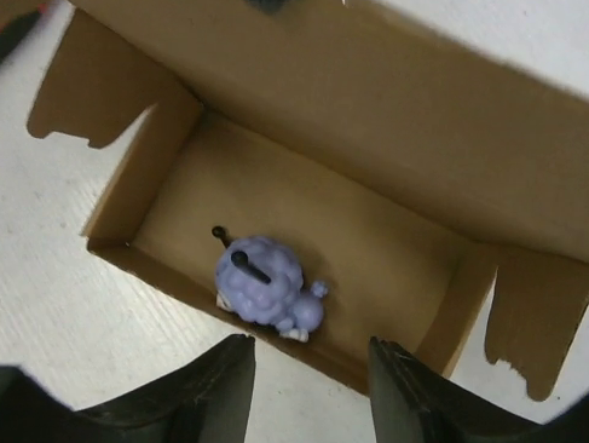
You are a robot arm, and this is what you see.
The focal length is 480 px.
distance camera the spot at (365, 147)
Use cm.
Roughly 13.9 cm

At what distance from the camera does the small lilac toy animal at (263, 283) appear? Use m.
Roughly 0.225 m

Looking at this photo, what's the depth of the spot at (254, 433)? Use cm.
Roughly 26.3 cm

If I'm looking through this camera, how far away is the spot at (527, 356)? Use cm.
Roughly 16.7 cm

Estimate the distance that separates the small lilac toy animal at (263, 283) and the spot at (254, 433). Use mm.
Roughly 94 mm

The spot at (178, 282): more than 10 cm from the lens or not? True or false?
True

